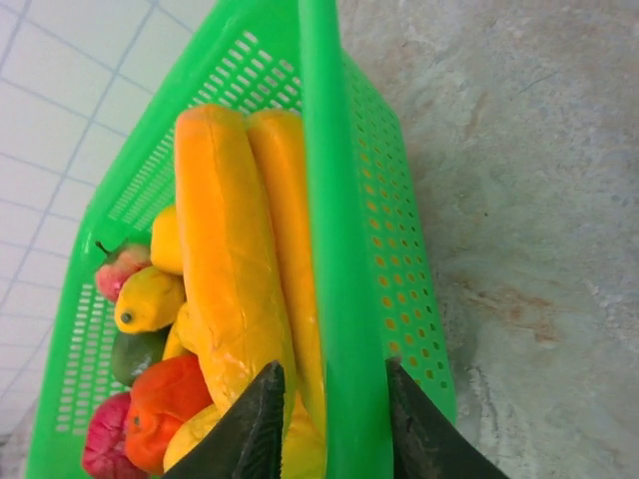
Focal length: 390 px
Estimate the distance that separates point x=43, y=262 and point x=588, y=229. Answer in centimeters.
59 centimetres
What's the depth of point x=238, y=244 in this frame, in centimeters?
14 centimetres
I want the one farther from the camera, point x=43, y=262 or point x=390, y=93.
point x=43, y=262
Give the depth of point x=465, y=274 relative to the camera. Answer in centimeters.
20 centimetres
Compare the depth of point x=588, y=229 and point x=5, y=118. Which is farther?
point x=5, y=118
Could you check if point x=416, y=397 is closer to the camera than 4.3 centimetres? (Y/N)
N
